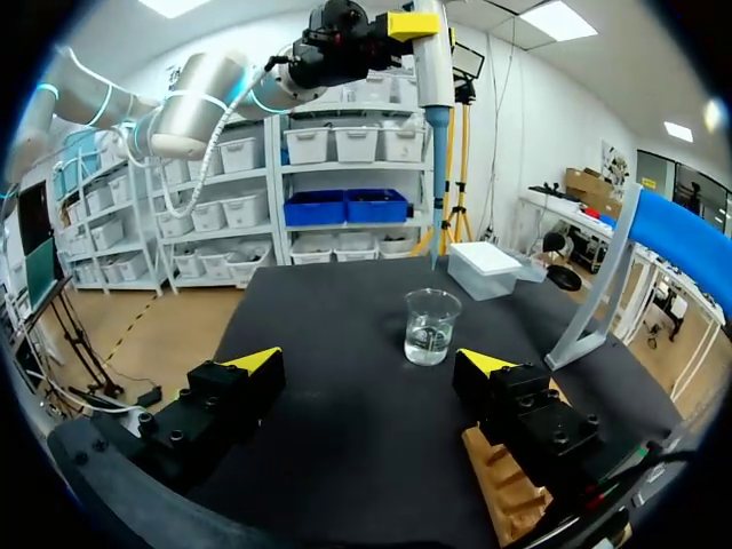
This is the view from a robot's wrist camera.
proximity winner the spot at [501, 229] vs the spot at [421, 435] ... The spot at [421, 435]
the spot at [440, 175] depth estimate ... 19.7 centimetres
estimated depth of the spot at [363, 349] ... 31.6 centimetres
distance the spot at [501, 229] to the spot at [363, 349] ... 267.1 centimetres
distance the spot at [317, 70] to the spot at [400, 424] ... 39.7 centimetres
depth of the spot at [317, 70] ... 20.0 centimetres
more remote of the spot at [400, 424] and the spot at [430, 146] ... The spot at [430, 146]
